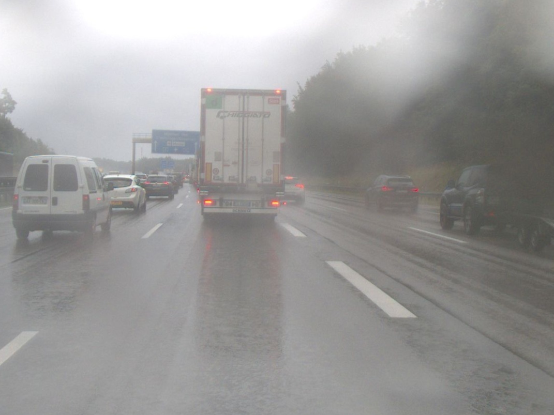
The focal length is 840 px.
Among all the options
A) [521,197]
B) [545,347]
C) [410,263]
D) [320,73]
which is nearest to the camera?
[545,347]

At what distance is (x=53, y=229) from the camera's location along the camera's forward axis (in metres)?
18.6

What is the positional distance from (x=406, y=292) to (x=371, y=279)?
1.28 metres

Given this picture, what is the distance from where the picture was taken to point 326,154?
25.4 meters

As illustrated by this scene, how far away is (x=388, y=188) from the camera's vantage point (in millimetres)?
36640

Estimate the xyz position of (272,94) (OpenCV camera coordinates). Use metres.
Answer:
(-0.13, -3.25, 25.15)

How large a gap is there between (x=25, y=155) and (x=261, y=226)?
870 cm

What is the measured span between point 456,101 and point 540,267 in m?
54.2

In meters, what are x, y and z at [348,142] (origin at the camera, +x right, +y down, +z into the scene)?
(2.15, -1.86, 25.10)

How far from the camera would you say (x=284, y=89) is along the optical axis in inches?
986

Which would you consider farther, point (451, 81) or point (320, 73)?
point (451, 81)

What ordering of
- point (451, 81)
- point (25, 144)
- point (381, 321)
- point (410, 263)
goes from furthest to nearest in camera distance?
point (451, 81) > point (25, 144) > point (410, 263) > point (381, 321)

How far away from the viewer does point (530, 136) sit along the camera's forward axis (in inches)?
2264

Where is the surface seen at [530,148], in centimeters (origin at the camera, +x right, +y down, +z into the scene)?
(1759, -392, 5836)

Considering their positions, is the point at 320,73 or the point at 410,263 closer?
the point at 410,263

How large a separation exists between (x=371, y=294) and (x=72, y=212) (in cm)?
963

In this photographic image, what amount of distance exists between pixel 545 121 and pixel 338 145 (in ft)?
86.7

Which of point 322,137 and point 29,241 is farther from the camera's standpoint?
point 322,137

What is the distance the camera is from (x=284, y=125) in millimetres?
25096

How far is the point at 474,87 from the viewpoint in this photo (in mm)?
66613

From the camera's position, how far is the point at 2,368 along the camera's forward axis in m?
6.63

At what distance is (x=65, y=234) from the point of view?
18.5 m

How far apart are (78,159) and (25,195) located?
4.52 feet
